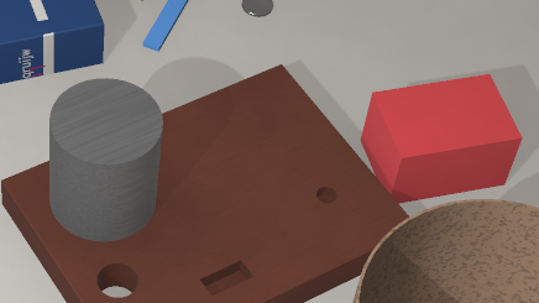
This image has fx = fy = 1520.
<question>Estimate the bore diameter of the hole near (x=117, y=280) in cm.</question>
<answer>2.0</answer>
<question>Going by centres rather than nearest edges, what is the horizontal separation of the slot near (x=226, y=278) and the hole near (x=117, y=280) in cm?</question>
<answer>5.3</answer>
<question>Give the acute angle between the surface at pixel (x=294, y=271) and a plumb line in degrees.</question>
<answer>90</answer>
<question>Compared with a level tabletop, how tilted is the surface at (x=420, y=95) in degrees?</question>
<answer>0</answer>
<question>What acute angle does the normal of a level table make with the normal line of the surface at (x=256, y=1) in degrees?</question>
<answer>0</answer>
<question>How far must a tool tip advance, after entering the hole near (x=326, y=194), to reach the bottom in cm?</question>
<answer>0.7</answer>
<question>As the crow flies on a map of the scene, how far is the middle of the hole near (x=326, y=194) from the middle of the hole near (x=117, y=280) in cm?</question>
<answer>11.9</answer>
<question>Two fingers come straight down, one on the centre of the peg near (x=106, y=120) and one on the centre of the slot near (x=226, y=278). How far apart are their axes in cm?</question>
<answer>7.6</answer>
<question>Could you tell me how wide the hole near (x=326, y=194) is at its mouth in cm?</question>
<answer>1.1</answer>
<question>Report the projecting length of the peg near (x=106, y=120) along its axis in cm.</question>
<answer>6.0</answer>
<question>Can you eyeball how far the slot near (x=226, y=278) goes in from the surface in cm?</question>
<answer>0.9</answer>
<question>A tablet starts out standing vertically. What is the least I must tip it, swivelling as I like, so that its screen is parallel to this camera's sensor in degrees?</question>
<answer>50</answer>
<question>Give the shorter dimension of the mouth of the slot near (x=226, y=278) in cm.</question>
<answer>1.1</answer>
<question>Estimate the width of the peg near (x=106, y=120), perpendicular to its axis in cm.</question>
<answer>5.3</answer>
